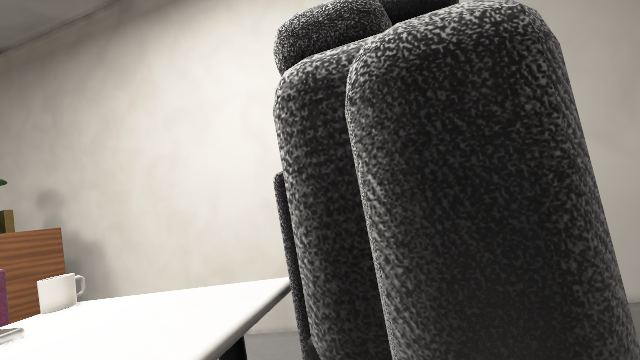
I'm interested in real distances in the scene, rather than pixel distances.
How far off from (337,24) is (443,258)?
0.487 metres

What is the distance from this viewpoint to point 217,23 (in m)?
2.528

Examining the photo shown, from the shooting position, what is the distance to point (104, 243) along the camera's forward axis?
277.8cm

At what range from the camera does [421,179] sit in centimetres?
27.1

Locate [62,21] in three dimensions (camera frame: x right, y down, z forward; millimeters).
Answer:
(-2637, -1623, 2975)

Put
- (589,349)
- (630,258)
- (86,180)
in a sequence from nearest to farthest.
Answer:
(589,349) < (630,258) < (86,180)

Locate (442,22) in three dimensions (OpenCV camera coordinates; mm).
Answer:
(117, -151, 278)

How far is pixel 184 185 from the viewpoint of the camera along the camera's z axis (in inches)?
100.81

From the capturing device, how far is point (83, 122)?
9.527 ft

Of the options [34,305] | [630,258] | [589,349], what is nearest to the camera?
[589,349]

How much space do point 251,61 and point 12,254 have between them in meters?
2.339

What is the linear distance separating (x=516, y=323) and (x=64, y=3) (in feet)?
13.254

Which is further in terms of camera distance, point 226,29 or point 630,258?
point 226,29

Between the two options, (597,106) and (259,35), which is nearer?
(597,106)

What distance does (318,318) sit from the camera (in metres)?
0.493

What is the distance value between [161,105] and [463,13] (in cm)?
290.7

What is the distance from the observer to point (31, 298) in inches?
88.03

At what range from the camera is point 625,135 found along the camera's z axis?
5.713 feet

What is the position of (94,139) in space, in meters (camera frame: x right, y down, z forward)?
(-2.217, -0.398, 2.857)

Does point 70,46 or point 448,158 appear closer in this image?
point 448,158

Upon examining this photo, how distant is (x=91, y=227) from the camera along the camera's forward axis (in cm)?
282.9

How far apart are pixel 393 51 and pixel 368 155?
0.106m

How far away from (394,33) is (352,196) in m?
0.244
